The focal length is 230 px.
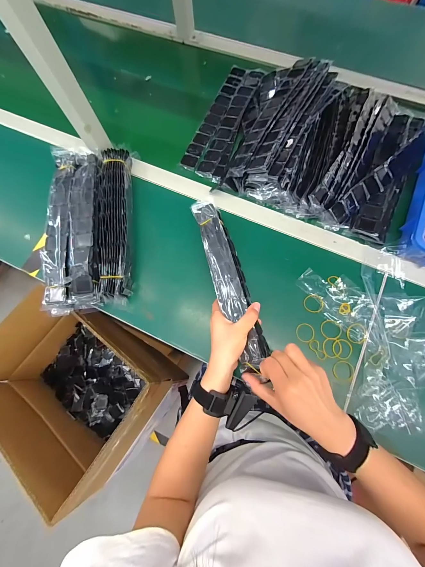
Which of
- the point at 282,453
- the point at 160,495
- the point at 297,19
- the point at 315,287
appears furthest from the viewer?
the point at 297,19

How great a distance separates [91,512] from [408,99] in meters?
1.874

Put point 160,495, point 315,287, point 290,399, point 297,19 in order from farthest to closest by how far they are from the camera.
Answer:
point 297,19 > point 315,287 > point 160,495 > point 290,399

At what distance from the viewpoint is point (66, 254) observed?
0.436 meters

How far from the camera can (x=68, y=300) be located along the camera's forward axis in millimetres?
428

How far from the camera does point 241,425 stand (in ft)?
1.536

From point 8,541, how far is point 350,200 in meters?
1.784

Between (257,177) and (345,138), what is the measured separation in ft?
0.703

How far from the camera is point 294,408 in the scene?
0.933 ft

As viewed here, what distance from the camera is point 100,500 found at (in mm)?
1067

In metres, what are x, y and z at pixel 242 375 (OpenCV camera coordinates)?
(0.045, 0.139, 0.351)

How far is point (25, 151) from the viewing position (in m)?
1.517

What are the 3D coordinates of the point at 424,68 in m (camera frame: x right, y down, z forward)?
(0.553, -0.560, 0.605)

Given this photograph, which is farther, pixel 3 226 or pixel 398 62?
pixel 3 226

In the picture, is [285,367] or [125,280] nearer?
[285,367]

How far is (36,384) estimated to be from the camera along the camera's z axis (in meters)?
0.729

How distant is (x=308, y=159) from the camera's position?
470 mm

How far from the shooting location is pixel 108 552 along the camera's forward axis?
0.219 m

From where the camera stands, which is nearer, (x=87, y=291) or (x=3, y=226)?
(x=87, y=291)

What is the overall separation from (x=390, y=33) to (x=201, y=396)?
3.563ft

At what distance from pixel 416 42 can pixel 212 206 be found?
2.591 feet

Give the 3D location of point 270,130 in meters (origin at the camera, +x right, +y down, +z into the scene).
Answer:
(0.118, -0.315, 0.477)

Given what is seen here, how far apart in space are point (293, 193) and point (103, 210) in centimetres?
38.1
